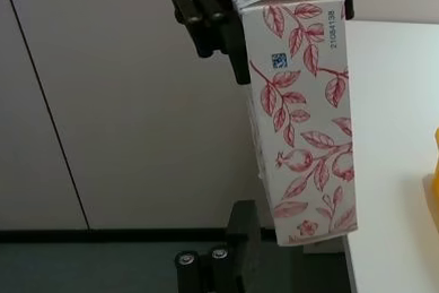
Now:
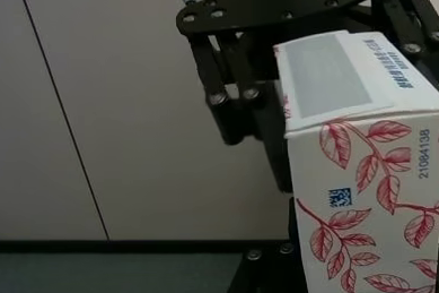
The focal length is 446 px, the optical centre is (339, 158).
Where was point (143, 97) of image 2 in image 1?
[124, 87]
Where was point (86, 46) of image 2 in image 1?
[68, 37]
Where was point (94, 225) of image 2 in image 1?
[76, 216]
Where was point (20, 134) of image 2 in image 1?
[3, 123]
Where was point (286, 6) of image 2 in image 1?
out of view
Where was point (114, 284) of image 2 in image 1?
[96, 272]
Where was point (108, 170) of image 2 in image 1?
[90, 158]
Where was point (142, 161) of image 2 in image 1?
[123, 149]
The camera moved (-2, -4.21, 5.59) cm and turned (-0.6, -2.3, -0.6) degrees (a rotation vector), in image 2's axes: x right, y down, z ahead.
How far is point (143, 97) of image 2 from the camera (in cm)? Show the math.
In image 1: (124, 87)
Lens distortion: small
With the camera's turn undone = (124, 87) rotated by (0.6, 2.3, 0.6) degrees = (146, 81)
Parallax in y = 81 − 97 = -16 px
Pixels from centre = 81 − 158 = -77 px
Depth = (focal length × move down − pixels from centre × move ahead) / parallax = (446 × (-4.21) − (-77) × 5.59) / (-16) = (-1877.66 − (-430.43)) / (-16) = -1447.23 / (-16) = 90.5 cm
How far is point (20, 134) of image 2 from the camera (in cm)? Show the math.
In image 1: (3, 123)
Lens distortion: too large to triangulate
Depth ≈ 94.0 cm
